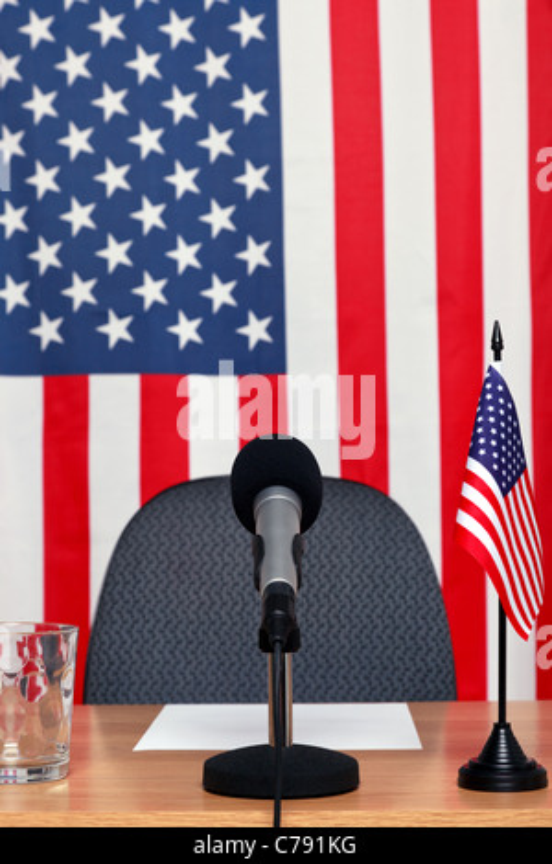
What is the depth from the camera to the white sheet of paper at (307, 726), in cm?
214.2
